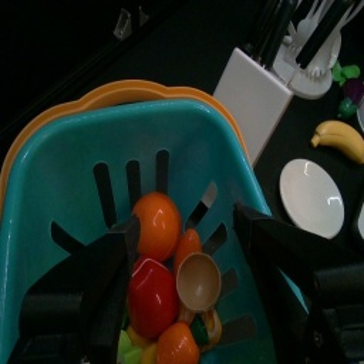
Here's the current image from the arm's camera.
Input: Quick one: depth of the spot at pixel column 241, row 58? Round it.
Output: Roughly 0.26 m.
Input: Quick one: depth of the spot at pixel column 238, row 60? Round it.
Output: Roughly 0.26 m.
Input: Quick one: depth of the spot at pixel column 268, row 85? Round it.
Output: Roughly 0.24 m.
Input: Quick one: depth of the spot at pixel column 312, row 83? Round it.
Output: Roughly 0.42 m.
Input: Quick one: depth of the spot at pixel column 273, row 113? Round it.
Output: Roughly 0.24 m.
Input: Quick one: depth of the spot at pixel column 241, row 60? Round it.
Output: Roughly 0.26 m.
